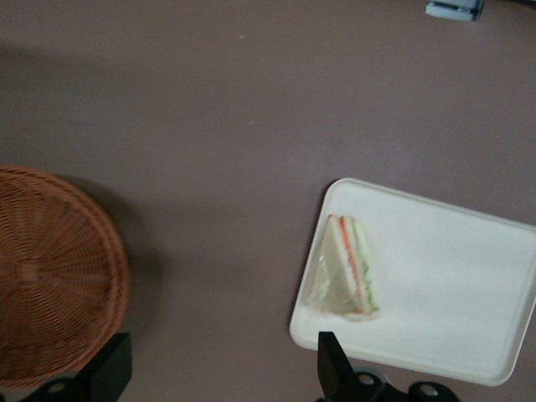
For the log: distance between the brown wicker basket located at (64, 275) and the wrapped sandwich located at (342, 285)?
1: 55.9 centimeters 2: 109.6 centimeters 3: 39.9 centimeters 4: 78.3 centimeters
3: 39.9 centimeters

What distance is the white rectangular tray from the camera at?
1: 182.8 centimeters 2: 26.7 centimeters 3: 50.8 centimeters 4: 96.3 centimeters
3: 50.8 centimeters

